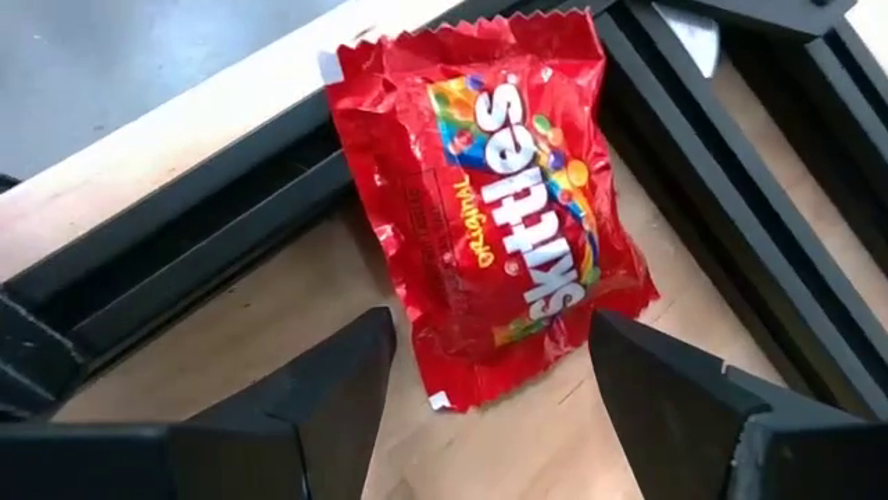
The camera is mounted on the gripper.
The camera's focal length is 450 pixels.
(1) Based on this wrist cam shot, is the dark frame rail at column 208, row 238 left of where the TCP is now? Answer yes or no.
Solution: Yes.
